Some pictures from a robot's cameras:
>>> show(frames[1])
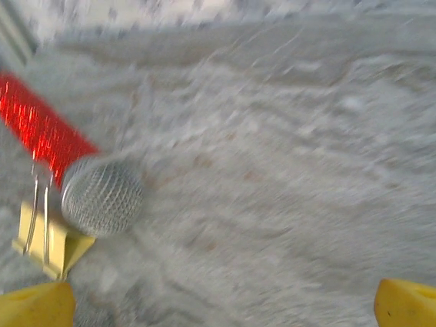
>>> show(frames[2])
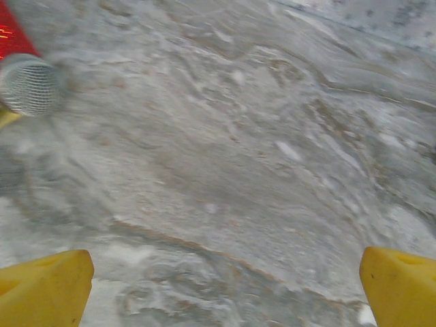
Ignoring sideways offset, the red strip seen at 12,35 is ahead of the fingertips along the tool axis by 7.9 inches.
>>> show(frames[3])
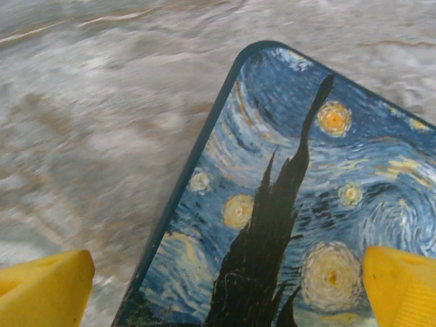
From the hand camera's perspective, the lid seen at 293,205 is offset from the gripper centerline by 0.3 inches up.
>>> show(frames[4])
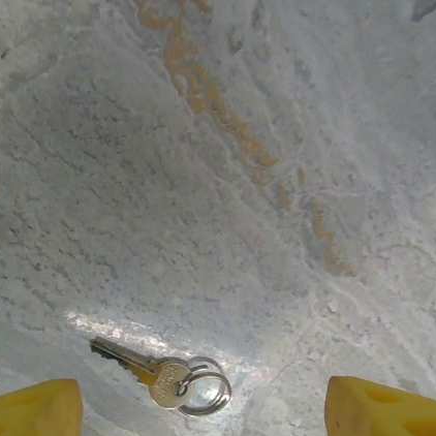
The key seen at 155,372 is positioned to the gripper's left.
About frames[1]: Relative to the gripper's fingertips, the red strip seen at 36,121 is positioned 5.8 inches to the left, 0.6 inches up and 6.5 inches forward.
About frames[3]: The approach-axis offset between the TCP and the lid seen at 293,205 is 0.9 inches.
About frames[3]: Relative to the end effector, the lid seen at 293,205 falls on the right.
